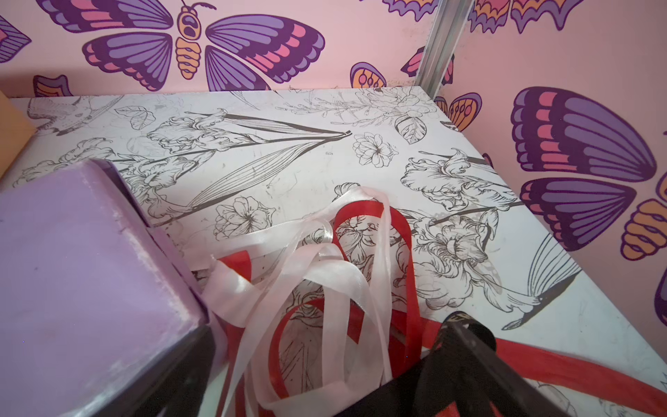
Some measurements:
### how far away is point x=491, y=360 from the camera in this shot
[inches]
The depth is 2.9 inches.

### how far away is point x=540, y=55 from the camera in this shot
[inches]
The depth is 10.4 inches.

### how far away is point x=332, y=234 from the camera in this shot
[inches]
The depth is 7.8 inches.

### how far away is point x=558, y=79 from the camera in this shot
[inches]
The depth is 9.8 inches.

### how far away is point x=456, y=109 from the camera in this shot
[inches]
The depth is 15.8 inches.

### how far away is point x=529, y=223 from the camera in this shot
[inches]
The depth is 9.3 inches.

